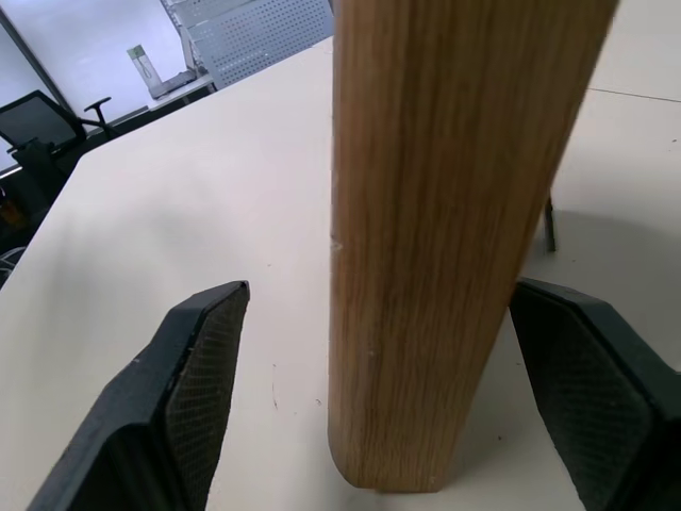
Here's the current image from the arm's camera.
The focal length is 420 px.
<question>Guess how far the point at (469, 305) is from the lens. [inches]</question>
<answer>Its depth is about 2.9 in.</answer>
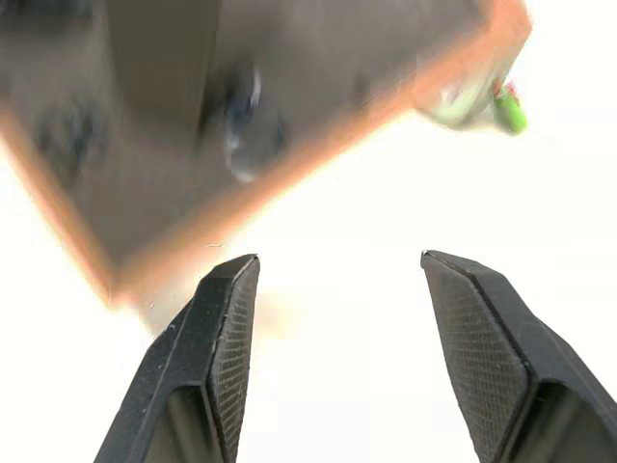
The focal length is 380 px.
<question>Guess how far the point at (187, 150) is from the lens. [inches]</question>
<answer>Its depth is about 5.3 in.</answer>
